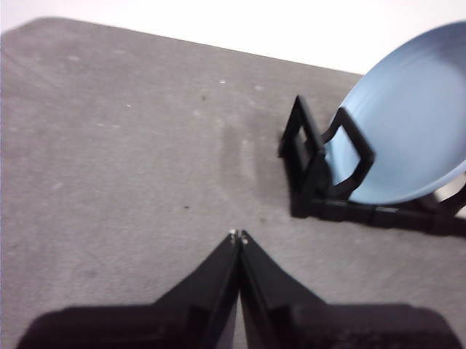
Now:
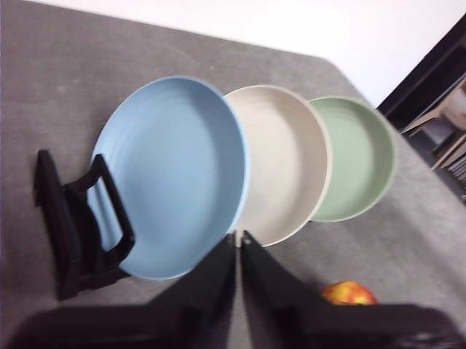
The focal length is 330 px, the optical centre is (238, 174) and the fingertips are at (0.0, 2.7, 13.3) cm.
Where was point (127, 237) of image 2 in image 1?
[365, 159]
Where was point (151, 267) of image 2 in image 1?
[383, 203]
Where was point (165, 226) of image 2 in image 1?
[400, 170]
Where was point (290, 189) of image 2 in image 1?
out of view
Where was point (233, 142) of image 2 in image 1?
out of view
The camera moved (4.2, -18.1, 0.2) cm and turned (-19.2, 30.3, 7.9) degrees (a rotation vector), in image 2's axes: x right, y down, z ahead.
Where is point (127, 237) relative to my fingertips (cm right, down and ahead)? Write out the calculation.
In image 1: (365, 159)
Lens distortion: small
With the camera's turn undone = (365, 159) rotated by (19.2, -30.3, -7.9) degrees = (174, 38)
Parallax in y = 38 - 237 = -199 px
Pixels from centre = 38 - 174 = -136 px
Depth = (focal length * move down - pixels from centre * move ahead) / parallax = (330 * (-18.1) - (-136) * 0.2) / (-199) = (-5973 - (-27.2)) / (-199) = -5945.8 / (-199) = 29.9 cm
Right of the camera = (x - centre x) * depth / focal length = (127 - 238) * 29.9 / 330 = -10.1 cm
Down from the camera = (y - centre y) * depth / focal length = (237 - 174) * 29.9 / 330 = 5.7 cm
Offset = (right, down, depth) - fingertips = (-10.1, 5.7, 29.9) - (0.0, 2.7, 13.3) = (-10.1, 3.0, 16.6) cm
Between the fingers? no
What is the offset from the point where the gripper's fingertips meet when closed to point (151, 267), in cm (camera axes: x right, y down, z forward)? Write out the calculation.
In image 1: (383, 203)
Lens distortion: small
With the camera's turn undone = (383, 203) rotated by (19.2, -30.3, -7.9) degrees = (195, 83)
Parallax in y = 83 - 267 = -184 px
Pixels from centre = 83 - 174 = -91 px
Depth = (focal length * move down - pixels from centre * move ahead) / parallax = (330 * (-18.1) - (-91) * 0.2) / (-184) = (-5973 - (-18.2)) / (-184) = -5954.8 / (-184) = 32.4 cm
Right of the camera = (x - centre x) * depth / focal length = (151 - 238) * 32.4 / 330 = -8.5 cm
Down from the camera = (y - centre y) * depth / focal length = (267 - 174) * 32.4 / 330 = 9.1 cm
Offset = (right, down, depth) - fingertips = (-8.5, 9.1, 32.4) - (0.0, 2.7, 13.3) = (-8.5, 6.4, 19.1) cm
Between the fingers? no
